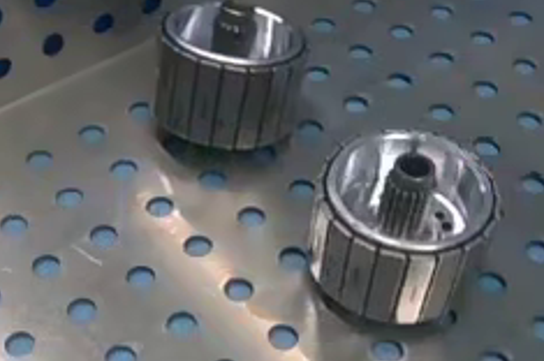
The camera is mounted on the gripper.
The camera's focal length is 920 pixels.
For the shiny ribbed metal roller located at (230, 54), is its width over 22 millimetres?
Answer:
Yes
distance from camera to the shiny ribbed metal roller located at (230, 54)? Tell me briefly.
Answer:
242 millimetres or so.
